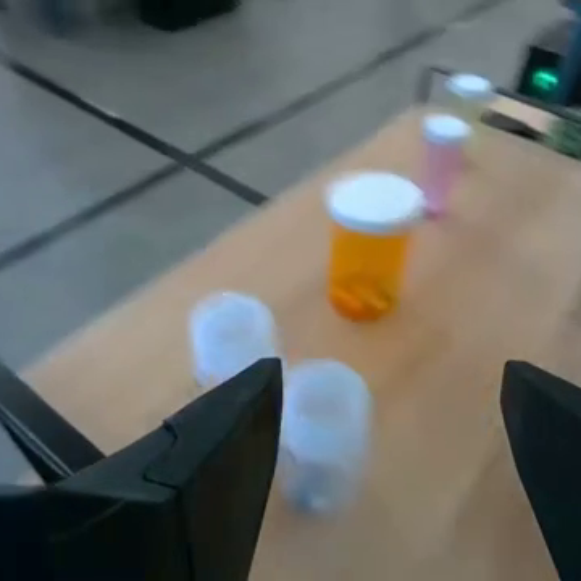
**Question:** Is it necessary for the pink bottle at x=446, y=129 to move right to become aligned with the motionless gripper?
**Answer:** No

**Question:** Does the gripper's current heading pass within 1.1 inches of the white cap at x=375, y=200?
**Answer:** Yes

